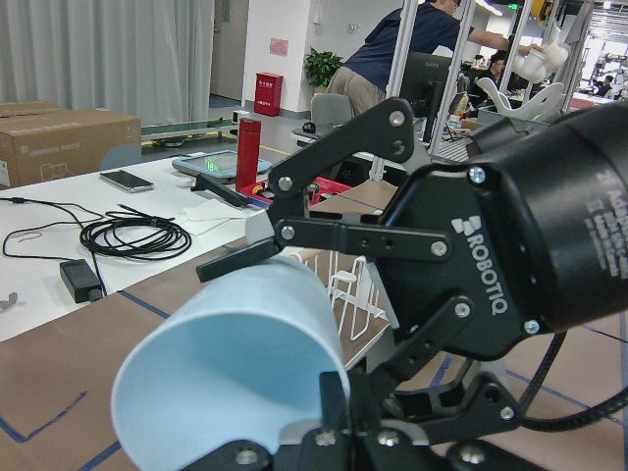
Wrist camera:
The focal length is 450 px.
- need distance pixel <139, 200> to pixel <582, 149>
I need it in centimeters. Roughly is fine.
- 123 centimeters.
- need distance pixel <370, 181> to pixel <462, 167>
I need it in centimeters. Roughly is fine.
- 128 centimeters.
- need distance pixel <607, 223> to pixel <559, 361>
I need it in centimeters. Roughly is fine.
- 68 centimeters.
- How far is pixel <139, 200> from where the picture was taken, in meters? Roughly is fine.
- 1.24 meters.
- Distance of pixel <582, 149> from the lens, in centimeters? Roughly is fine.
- 15 centimeters.
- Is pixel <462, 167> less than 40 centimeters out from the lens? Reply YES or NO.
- YES.
